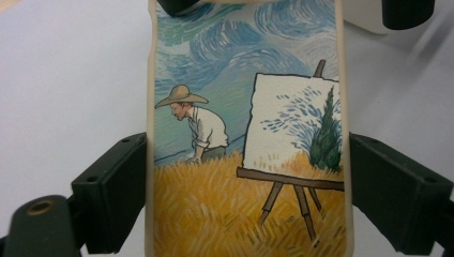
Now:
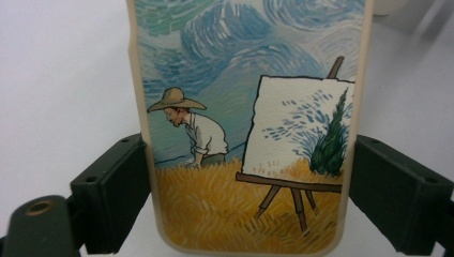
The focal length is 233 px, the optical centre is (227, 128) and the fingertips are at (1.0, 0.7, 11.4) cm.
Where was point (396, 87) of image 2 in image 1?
[395, 101]
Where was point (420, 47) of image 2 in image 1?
[417, 64]
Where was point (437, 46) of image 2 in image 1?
[434, 64]
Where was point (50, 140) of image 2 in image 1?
[59, 144]
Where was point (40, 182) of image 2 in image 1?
[42, 184]
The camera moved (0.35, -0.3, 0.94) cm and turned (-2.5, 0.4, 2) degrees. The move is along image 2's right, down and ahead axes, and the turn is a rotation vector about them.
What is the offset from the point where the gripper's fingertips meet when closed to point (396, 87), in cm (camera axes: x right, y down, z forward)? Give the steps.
Same point in image 1: (395, 101)
Lens distortion: small
Corrected for the turn = (395, 101) rotated by (2.5, -0.4, -2) degrees = (392, 85)
Disparity in x = 392 − 396 = -4 px, too small to triangulate
Depth ≈ 18.1 cm
Right of the camera ≈ 13.3 cm
Down from the camera ≈ -3.3 cm
From the fingertips = (right, down, depth) − fingertips = (13.3, -3.3, 18.1) − (1.0, 0.7, 11.4) = (12.3, -4.0, 6.7) cm
Between the fingers? no
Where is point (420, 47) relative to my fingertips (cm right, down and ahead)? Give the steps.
Same point in image 1: (417, 64)
Lens distortion: small
Corrected for the turn = (417, 64) rotated by (2.5, -0.4, -2) degrees = (414, 47)
Disparity in x = 414 − 420 = -6 px, too small to triangulate
Depth ≈ 19.6 cm
Right of the camera ≈ 16.4 cm
Down from the camera ≈ -6.9 cm
From the fingertips = (right, down, depth) − fingertips = (16.4, -6.9, 19.6) − (1.0, 0.7, 11.4) = (15.4, -7.6, 8.2) cm
Between the fingers? no
